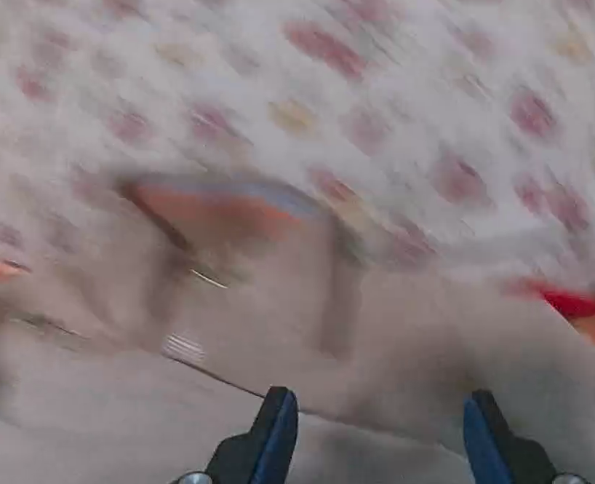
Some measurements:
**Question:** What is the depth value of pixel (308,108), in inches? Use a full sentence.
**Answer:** The camera's distance to pixel (308,108) comes out to 9.8 inches.

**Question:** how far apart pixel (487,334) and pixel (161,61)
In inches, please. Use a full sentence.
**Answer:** Between pixel (487,334) and pixel (161,61), the distance is 10.0 inches.

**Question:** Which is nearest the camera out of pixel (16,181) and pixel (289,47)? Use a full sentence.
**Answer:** Pixel (16,181) and pixel (289,47) differ in depth, and the closer of them is pixel (289,47).

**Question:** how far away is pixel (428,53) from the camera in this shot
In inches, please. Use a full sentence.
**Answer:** The distance between the lens and pixel (428,53) is 9.2 inches.

